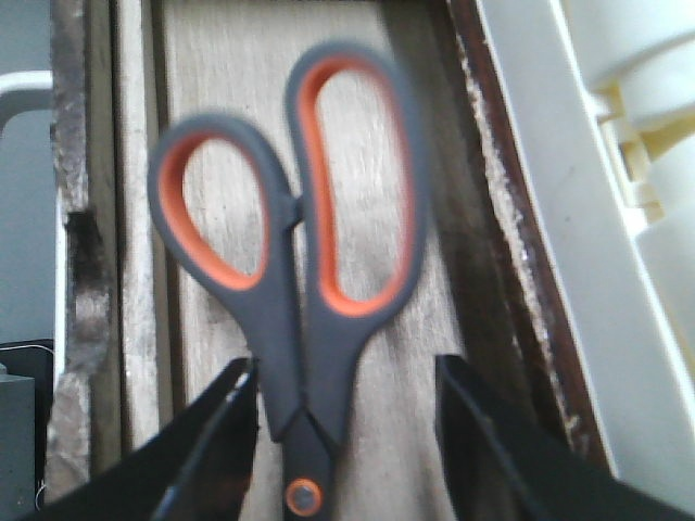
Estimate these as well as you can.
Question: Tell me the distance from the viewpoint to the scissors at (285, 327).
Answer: roughly 12.8 cm

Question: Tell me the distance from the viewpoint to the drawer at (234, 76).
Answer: roughly 23.5 cm

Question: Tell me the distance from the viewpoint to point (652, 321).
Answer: roughly 11.4 cm

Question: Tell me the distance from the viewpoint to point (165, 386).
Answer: roughly 16.3 cm

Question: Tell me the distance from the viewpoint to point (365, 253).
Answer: roughly 22.5 cm

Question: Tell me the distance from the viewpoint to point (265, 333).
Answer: roughly 12.8 cm

